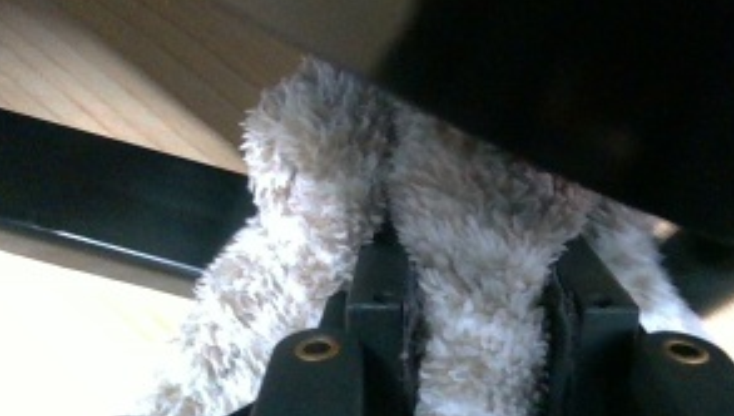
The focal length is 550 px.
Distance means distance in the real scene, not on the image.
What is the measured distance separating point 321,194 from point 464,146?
1.04 inches

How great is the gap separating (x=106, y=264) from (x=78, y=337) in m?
0.016

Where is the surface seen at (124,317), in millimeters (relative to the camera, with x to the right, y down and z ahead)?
(-53, 24, 124)

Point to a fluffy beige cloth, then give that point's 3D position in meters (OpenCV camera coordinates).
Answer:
(469, 229), at (0.017, 0.004, 0.088)

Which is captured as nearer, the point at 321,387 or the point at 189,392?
the point at 321,387

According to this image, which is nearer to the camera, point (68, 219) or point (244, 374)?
point (244, 374)

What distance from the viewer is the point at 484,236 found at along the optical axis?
0.286ft

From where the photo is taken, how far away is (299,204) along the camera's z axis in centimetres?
9.9

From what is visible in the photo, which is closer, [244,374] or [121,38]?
[244,374]

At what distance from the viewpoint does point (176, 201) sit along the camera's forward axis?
0.131 meters

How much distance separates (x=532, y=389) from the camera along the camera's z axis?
8.2 centimetres

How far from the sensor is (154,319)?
0.124 metres

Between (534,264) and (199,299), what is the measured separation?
0.058 metres

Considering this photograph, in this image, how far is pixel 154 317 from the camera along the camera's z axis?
0.124 m

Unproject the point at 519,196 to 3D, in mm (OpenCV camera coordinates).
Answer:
(25, -2, 89)

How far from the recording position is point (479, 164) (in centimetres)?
9.1

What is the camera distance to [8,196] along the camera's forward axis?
12.8 centimetres

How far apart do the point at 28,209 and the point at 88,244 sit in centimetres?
1.6
